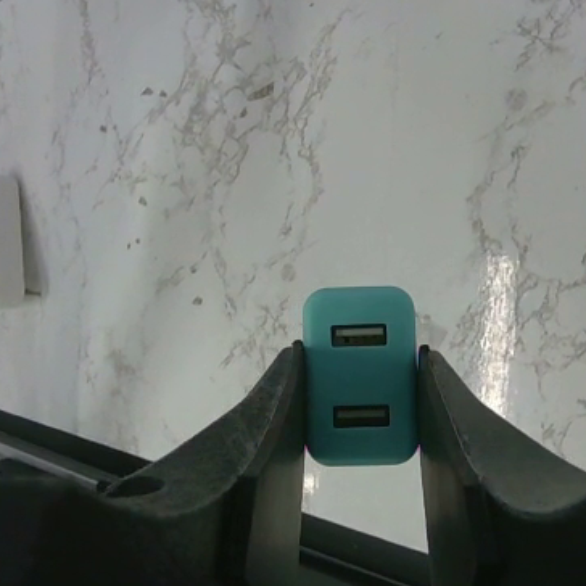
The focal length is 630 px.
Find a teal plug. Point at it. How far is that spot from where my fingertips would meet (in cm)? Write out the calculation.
Where the fingertips would meet: pixel (364, 363), depth ≈ 14.9 cm
Teal plug: pixel (359, 329), depth ≈ 14.1 cm
Forward = object depth - fingertip depth = 14.1 - 14.9 = -0.8 cm
Right of the fingertips ≈ -0.1 cm
Down from the fingertips ≈ -0.9 cm
Distance = √(forward² + right² + down²) = √((-0.8)² + (-0.1)² + (-0.9)²) = 1.2 cm
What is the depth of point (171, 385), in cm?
51.2
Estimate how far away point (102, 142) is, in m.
0.556
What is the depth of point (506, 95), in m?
0.367
